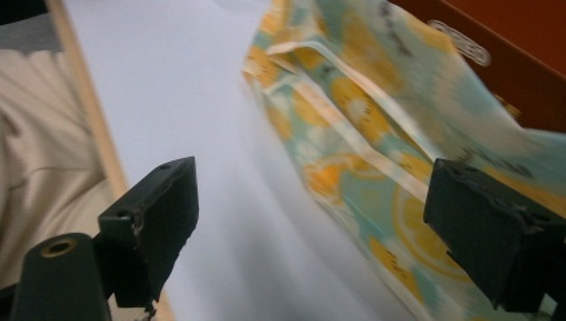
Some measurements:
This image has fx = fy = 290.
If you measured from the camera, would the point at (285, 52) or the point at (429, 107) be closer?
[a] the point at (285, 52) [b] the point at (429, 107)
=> [b] the point at (429, 107)
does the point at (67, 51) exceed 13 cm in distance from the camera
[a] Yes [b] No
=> [a] Yes
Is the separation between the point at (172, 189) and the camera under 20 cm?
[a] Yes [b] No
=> [a] Yes
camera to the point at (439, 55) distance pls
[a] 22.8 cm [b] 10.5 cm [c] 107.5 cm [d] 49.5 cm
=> [b] 10.5 cm
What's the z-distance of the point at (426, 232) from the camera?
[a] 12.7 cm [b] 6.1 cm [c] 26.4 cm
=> [a] 12.7 cm
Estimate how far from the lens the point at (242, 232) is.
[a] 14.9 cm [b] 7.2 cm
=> [a] 14.9 cm
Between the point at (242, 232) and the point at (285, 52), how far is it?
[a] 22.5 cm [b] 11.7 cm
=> [b] 11.7 cm
